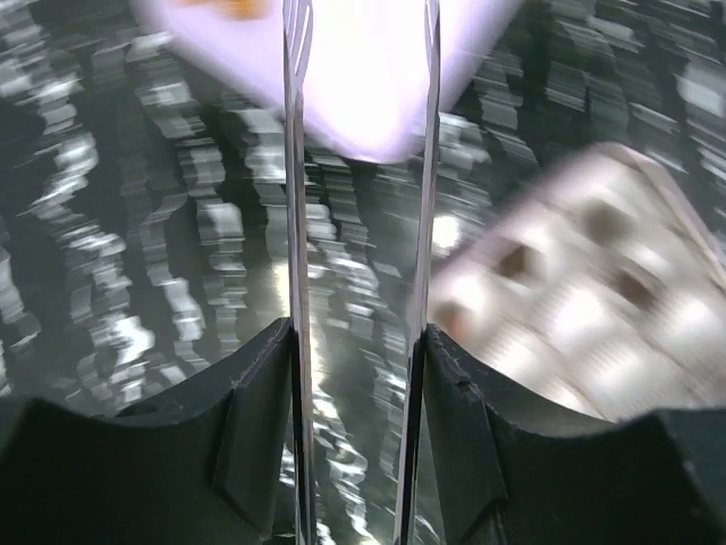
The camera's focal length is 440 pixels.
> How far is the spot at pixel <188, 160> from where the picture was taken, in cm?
34.0
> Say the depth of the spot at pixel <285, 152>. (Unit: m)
0.337
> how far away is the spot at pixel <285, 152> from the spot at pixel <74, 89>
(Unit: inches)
6.6
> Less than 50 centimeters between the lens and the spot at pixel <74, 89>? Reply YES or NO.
YES.
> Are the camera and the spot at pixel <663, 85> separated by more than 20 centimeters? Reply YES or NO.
YES.
